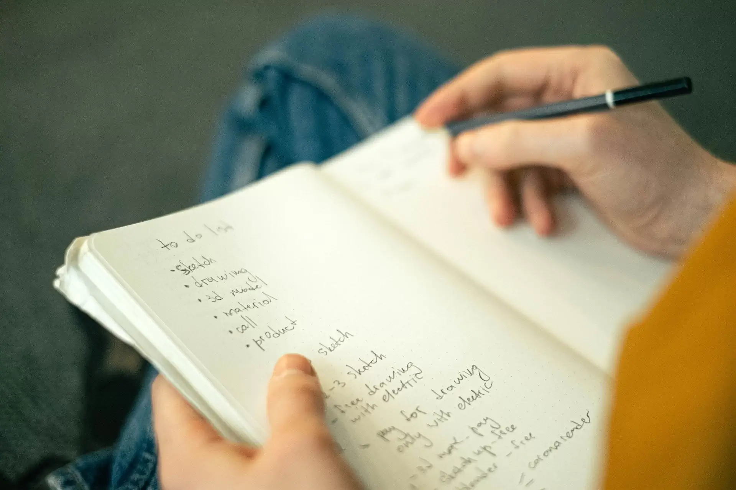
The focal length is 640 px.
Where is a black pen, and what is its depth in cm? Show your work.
Pixel: (584, 105)
Edges: (447, 127), (692, 85)
Size in the image = sqrt((692 - 447)**2 + (127 - 85)**2) = 249 px
Actual size ~ 12.0 cm
Distance = focal length * actual size / size in the image = 640 * 12.0 / 249 = 30.8 cm
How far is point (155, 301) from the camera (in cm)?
24.9
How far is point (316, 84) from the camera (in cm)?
42.2
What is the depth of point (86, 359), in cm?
38.1
